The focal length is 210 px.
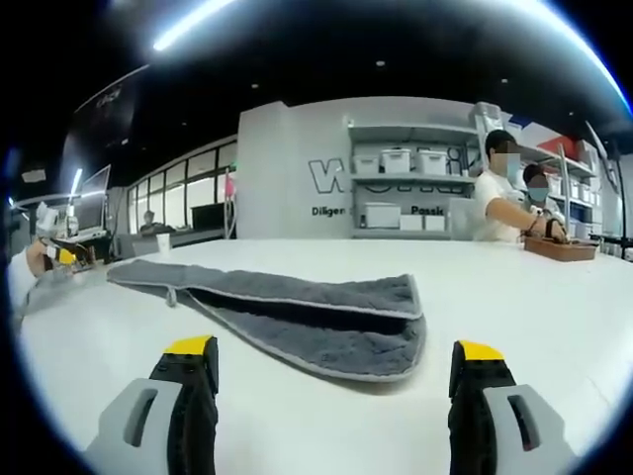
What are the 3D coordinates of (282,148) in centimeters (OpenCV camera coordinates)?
(-64.1, -136.4, 264.7)

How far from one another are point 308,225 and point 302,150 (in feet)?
3.443

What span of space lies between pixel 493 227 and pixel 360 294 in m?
1.092

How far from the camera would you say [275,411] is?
104mm

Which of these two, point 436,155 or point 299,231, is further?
point 299,231

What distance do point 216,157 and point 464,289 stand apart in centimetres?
462.4

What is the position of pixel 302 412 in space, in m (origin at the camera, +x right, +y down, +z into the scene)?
(-0.017, 0.108, 0.105)

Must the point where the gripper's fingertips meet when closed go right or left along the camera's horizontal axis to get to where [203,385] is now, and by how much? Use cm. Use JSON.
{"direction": "left", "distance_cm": 6.9}

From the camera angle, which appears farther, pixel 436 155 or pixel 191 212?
pixel 191 212

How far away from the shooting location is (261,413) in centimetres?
10.1

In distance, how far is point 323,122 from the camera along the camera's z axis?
8.403 feet

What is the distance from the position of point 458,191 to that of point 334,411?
2884mm

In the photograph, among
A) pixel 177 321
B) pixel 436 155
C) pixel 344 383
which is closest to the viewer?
pixel 344 383

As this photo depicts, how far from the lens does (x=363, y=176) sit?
1979 mm

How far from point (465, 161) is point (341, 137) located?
5.587 feet

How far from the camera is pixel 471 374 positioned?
66 millimetres

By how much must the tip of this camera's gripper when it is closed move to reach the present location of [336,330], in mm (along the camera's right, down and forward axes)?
(-3, 27, 70)

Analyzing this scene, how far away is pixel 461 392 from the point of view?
66mm

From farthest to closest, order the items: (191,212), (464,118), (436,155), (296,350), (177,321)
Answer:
(191,212)
(464,118)
(436,155)
(177,321)
(296,350)

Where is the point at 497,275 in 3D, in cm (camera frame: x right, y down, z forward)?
(37.0, 6.3, 34.5)

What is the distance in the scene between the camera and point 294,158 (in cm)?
271.4

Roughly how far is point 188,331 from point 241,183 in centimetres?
302.8

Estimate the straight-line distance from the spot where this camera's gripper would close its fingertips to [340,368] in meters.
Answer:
0.040

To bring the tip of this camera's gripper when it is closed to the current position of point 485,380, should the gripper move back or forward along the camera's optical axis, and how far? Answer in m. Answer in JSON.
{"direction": "back", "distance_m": 0.067}

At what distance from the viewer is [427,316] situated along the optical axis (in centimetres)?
23.0

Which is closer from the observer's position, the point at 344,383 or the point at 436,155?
the point at 344,383

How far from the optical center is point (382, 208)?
2.180m
